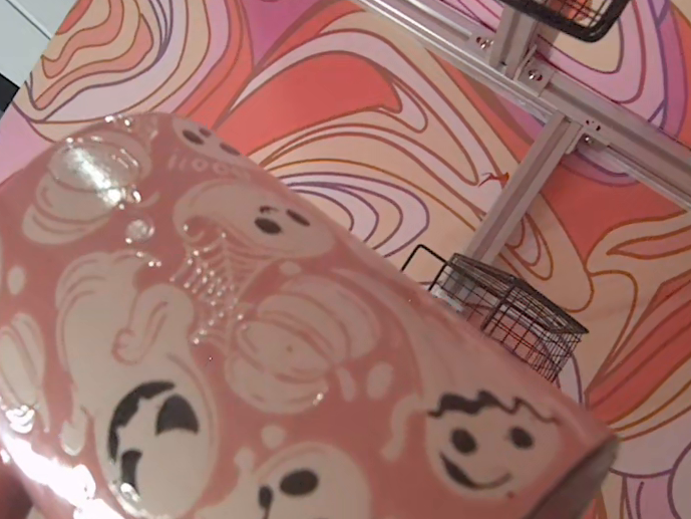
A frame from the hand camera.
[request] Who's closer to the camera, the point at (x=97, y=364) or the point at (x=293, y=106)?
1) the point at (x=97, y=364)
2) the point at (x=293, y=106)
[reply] 1
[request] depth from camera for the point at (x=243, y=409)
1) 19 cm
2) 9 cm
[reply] 2
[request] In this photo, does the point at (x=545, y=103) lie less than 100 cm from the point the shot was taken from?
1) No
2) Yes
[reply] 2
